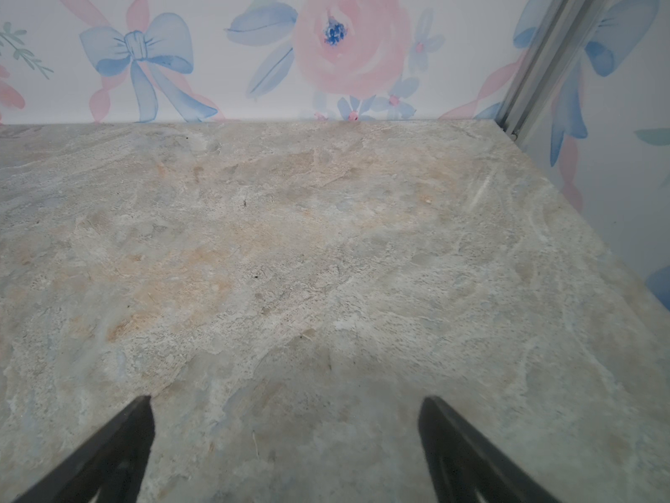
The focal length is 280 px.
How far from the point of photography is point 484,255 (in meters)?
0.254

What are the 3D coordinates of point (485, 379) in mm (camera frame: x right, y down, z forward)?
(88, 72, 188)

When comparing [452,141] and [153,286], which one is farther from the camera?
[452,141]

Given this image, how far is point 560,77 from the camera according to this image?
0.393 m

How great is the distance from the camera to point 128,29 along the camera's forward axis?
12.36 inches

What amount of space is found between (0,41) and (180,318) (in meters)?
0.452

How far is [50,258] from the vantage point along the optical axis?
203mm

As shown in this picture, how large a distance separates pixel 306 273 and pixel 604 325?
0.204 meters

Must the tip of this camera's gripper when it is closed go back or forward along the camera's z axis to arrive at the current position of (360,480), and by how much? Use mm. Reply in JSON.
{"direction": "forward", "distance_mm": 54}

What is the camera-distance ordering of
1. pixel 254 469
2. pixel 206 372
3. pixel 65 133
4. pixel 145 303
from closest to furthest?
pixel 254 469
pixel 206 372
pixel 145 303
pixel 65 133

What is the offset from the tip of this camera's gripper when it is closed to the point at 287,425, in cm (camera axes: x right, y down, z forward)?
(-1.0, 4.1, 6.3)

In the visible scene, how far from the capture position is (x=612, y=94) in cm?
34.1

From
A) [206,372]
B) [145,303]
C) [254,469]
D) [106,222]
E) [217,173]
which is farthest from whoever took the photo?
[217,173]

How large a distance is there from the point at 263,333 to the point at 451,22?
40.4cm

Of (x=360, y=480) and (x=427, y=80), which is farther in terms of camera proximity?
(x=427, y=80)

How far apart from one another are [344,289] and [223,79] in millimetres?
333

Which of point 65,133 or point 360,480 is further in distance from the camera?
point 65,133

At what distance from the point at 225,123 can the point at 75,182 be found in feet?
0.617

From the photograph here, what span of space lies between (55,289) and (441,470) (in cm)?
26.9

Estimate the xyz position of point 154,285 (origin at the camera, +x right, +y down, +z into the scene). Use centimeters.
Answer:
(-14.1, 2.5, 20.0)

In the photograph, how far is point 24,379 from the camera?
0.146 meters

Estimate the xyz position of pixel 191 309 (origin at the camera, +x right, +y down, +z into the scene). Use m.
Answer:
(-0.105, 0.040, 0.191)

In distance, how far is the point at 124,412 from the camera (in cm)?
6.8

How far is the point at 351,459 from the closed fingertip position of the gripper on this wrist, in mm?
82

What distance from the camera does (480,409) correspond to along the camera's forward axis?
0.176 m

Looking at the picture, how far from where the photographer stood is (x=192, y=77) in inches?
14.20

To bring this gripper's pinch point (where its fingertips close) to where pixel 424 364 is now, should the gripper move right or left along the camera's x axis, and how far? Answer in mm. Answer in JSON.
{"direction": "right", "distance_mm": 72}
